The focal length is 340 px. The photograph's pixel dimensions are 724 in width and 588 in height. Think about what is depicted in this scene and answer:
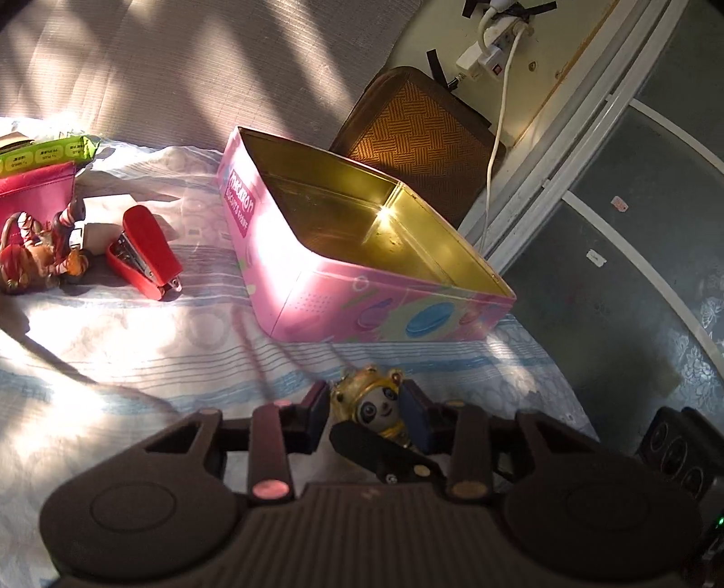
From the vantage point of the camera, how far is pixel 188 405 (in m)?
0.156

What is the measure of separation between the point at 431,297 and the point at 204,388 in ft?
0.622

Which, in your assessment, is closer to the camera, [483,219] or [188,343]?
[188,343]

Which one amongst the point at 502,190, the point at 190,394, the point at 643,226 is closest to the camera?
the point at 190,394

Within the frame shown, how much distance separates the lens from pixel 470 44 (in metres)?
0.416

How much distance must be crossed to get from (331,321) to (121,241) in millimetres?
163

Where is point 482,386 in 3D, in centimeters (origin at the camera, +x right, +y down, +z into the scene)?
(11.7, 7.9, 33.4)

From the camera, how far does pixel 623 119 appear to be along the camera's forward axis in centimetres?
45.8

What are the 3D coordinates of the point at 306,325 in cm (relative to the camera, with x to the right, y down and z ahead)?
(-4.5, 1.0, 23.3)

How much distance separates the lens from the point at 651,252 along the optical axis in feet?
1.452

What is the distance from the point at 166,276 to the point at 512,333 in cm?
46.7

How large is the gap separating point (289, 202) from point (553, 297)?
1.699ft

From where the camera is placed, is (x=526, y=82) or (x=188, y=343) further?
(x=526, y=82)

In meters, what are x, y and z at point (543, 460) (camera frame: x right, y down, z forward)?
(0.040, 0.034, 0.065)

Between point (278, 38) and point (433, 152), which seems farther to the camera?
point (433, 152)

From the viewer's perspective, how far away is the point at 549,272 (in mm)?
611

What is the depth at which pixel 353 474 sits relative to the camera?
18.2 cm

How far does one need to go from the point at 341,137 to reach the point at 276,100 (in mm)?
119

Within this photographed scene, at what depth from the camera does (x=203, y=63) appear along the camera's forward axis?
29.6 cm

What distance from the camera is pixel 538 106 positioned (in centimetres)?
58.0

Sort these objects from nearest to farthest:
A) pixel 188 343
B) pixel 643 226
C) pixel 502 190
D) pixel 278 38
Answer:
pixel 188 343 < pixel 278 38 < pixel 643 226 < pixel 502 190

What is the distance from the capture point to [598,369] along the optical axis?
0.521 meters

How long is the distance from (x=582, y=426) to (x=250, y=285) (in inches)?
18.53
